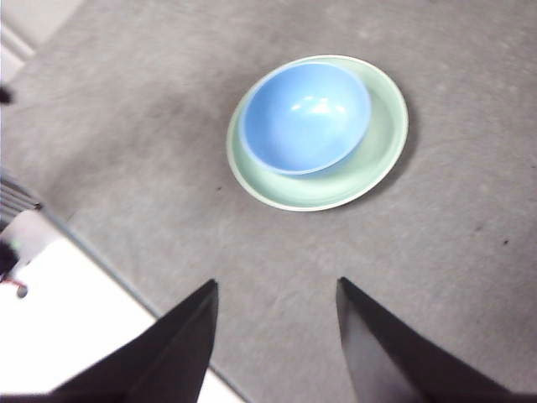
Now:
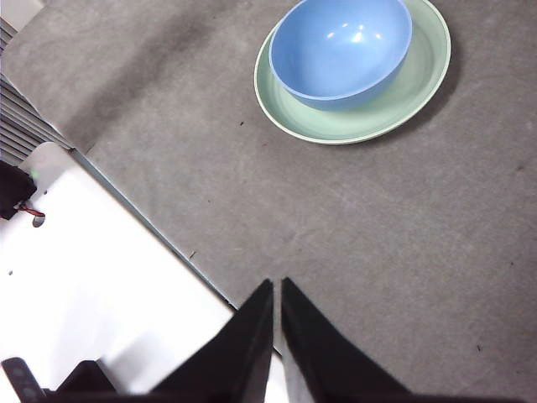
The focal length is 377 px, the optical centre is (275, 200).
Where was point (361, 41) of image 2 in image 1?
[324, 113]
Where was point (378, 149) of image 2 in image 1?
[349, 212]
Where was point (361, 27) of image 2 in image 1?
[324, 99]
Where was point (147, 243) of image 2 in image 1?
[132, 313]
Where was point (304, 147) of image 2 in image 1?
[279, 211]
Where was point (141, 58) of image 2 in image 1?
[118, 124]
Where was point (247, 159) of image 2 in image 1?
[227, 224]
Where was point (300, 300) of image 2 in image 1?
on the gripper
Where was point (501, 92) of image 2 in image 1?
[455, 156]
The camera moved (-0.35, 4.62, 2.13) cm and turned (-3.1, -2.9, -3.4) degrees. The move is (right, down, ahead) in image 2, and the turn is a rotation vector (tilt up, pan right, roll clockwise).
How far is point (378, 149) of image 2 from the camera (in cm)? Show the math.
Match in image 1: (349, 212)
Lens distortion: small
With the camera's turn undone = (349, 212) rotated by (3.1, 2.9, 3.4) degrees = (369, 197)
Disparity in y = 197 - 149 = 48 px
Pixels from centre = 197 - 200 = -3 px
Depth = (focal length * move down - pixels from centre * move ahead) / disparity = (377 * 4.62 - (-3) * 2.13) / 48 = (1741.74 - (-6.39)) / 48 = 1748.13 / 48 = 36.4 cm
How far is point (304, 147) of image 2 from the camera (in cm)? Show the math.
Match in image 1: (279, 211)
Lens distortion: small
With the camera's turn undone = (279, 211) rotated by (3.1, 2.9, 3.4) degrees = (298, 191)
Disparity in y = 191 - 147 = 44 px
Pixels from centre = 191 - 200 = -9 px
Depth = (focal length * move down - pixels from centre * move ahead) / disparity = (377 * 4.62 - (-9) * 2.13) / 44 = (1741.74 - (-19.17)) / 44 = 1760.91 / 44 = 40.0 cm
